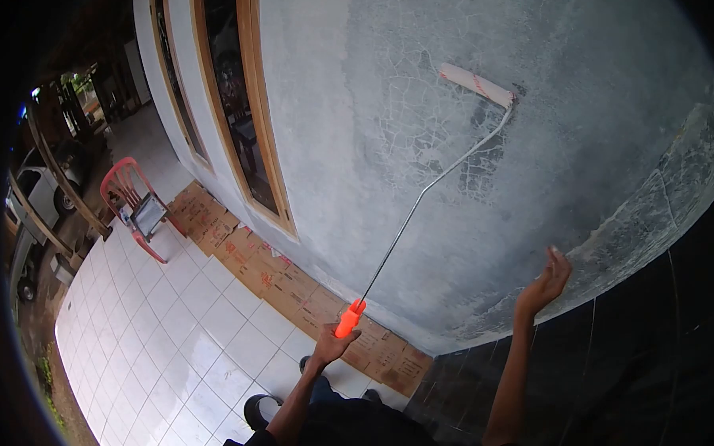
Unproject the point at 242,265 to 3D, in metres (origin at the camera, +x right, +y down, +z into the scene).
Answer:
(-0.889, 0.315, 1.722)

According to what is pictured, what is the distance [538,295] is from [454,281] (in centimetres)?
40.6

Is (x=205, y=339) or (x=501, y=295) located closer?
(x=501, y=295)

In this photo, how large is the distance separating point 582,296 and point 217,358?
194.5cm

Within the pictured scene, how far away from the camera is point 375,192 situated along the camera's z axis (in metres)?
0.637

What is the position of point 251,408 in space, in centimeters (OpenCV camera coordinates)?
(-65.9, 107.6, 102.9)

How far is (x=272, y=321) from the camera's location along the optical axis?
1491 mm

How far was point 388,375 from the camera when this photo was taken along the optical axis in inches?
52.30

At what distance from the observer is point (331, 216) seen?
0.867 m

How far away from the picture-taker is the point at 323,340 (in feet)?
1.534

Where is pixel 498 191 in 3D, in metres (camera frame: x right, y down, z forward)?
(0.269, -0.062, 0.407)

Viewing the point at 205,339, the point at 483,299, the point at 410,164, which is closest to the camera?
the point at 410,164

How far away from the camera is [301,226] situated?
3.696 ft

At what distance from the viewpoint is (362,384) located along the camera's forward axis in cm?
127.1

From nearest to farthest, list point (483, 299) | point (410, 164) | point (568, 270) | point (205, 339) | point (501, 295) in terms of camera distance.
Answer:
point (568, 270) < point (410, 164) < point (501, 295) < point (483, 299) < point (205, 339)

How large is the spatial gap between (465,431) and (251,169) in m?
2.481

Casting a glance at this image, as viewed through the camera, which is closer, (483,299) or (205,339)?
(483,299)

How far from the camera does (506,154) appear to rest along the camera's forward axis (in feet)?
1.136

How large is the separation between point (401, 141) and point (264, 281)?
4.936 feet

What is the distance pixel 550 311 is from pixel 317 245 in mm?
1005

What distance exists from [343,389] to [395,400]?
340mm

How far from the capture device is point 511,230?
0.440 meters
